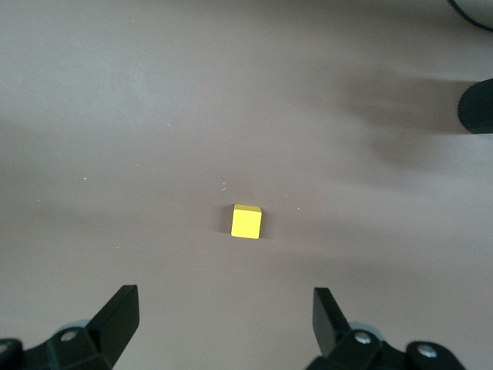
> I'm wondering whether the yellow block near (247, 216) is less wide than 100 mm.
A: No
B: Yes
B
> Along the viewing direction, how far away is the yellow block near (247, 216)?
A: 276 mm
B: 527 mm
B
